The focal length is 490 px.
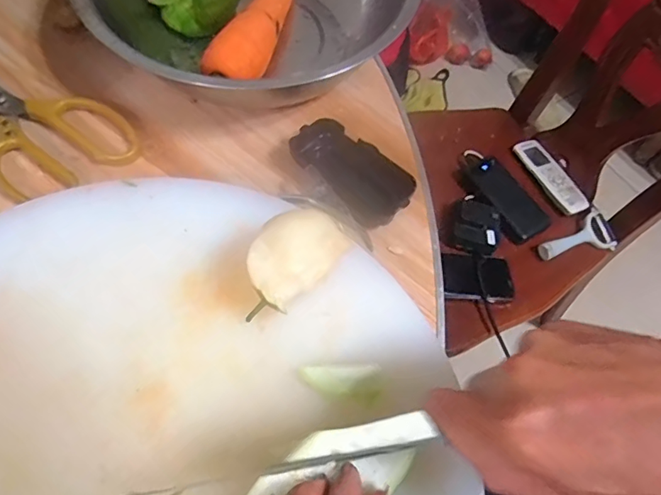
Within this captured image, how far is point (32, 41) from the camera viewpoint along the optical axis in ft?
1.629

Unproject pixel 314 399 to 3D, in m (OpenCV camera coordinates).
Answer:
(-0.010, 0.096, 0.311)

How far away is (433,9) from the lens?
143.4 centimetres

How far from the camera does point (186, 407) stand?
30.8 centimetres

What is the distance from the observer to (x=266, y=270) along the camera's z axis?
1.028 feet

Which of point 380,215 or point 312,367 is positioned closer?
point 312,367

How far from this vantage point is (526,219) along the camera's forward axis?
788 mm

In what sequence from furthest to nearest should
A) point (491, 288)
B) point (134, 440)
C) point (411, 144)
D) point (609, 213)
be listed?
1. point (609, 213)
2. point (491, 288)
3. point (411, 144)
4. point (134, 440)

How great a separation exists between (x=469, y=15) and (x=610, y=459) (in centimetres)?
147.6

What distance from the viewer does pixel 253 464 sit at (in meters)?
0.290

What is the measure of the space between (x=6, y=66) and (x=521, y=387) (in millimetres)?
522

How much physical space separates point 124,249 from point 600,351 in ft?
0.994

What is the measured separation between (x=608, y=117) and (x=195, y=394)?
2.558 feet

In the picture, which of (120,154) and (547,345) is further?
(120,154)

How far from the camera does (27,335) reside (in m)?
0.326

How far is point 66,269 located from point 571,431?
0.324 m

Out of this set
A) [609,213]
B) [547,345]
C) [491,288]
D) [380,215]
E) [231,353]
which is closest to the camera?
[547,345]

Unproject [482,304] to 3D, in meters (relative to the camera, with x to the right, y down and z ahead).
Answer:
(0.221, 0.083, 0.716)

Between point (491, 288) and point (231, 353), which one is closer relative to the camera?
point (231, 353)

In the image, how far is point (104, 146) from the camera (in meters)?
0.432

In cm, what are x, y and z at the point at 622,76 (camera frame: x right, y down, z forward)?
(44.7, -26.1, 74.9)

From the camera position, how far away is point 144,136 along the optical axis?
0.442 m
